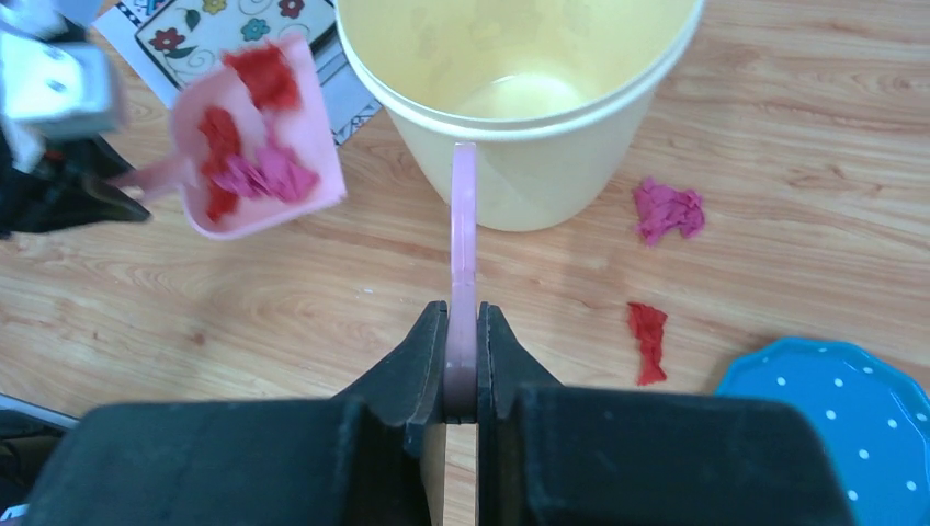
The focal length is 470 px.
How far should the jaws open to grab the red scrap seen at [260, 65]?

0.037 metres.

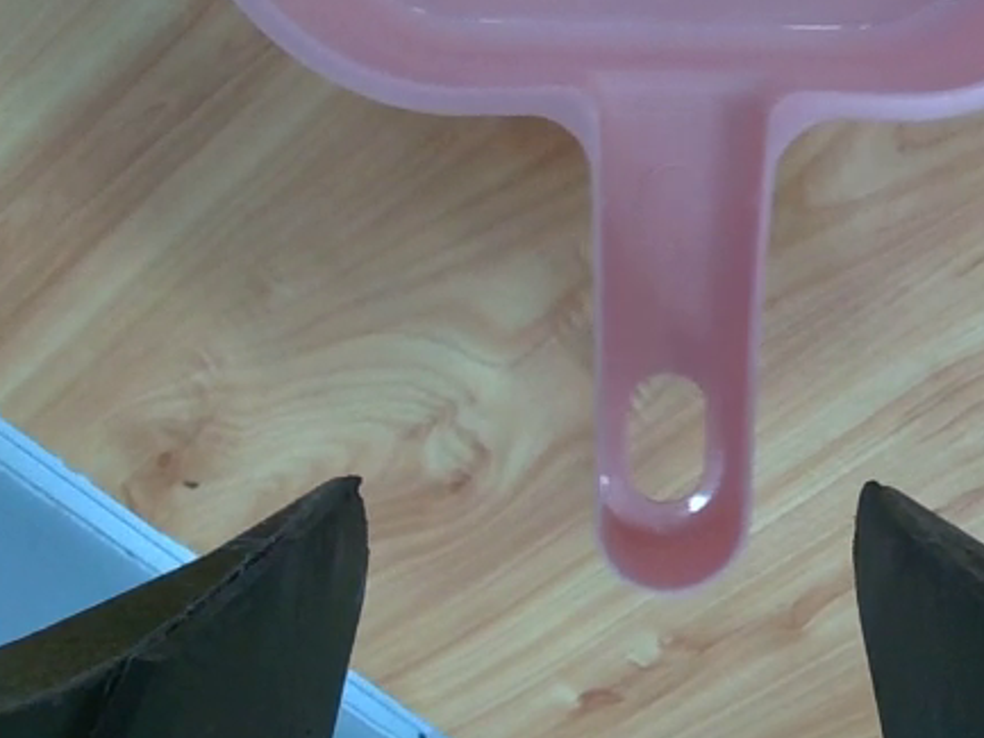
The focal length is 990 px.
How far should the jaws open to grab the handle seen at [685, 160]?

0.025 metres.

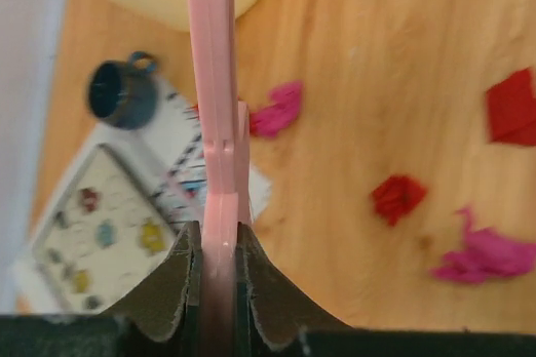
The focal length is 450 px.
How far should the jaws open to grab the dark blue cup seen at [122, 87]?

0.089 metres.

